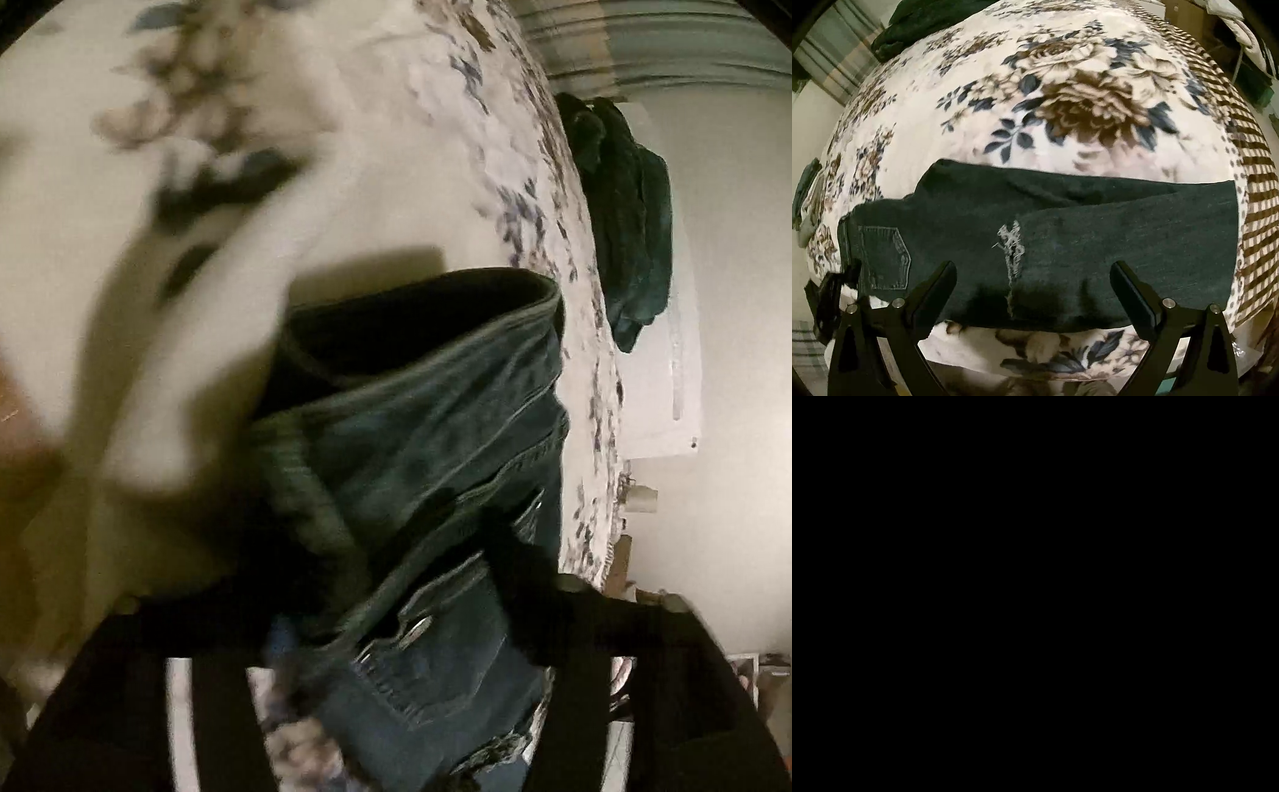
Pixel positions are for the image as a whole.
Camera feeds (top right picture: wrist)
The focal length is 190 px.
Input: Point (978,235) and the pants at pixel (1065,239): distance?
Output: 10.1 cm
Input: What's the camera's distance to the cream blanket at pixel (1065,91)?
Output: 25.6 cm
Input: Which one is more in the foreground, point (1043,185) or point (1031,294)?
Output: point (1031,294)
Input: Tell me the distance from the viewpoint to the frayed rip at pixel (1014,252).
Output: 19.4 cm
Input: What's the camera's distance to the pants at pixel (1065,239)?
Output: 18.8 cm
Input: Point (978,235) — depth?
Output: 21.4 cm
Input: Estimate the distance between the camera and point (968,168).
Output: 23.4 cm
